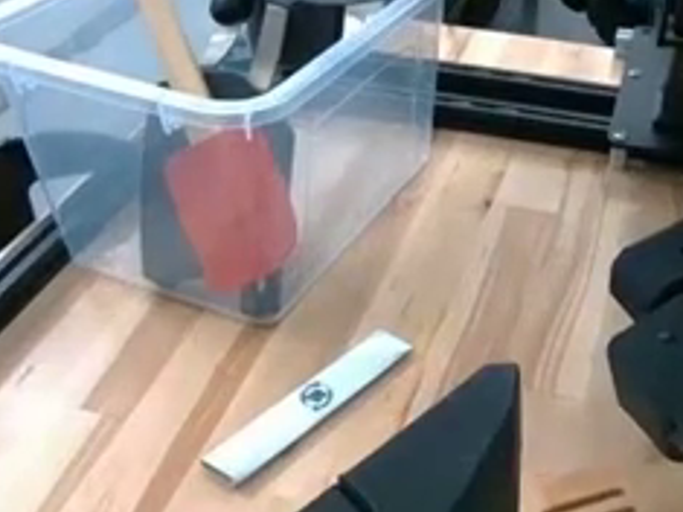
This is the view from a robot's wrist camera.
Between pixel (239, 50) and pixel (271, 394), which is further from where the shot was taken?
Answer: The farther one is pixel (239, 50).
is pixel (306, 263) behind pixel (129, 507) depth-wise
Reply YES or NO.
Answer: YES
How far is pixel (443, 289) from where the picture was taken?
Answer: Somewhere near 22.4 inches.
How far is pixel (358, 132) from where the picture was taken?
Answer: It's about 22.2 inches away.
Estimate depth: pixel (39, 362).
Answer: About 21.5 inches from the camera.
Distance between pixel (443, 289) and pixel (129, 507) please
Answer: Around 8.4 inches.
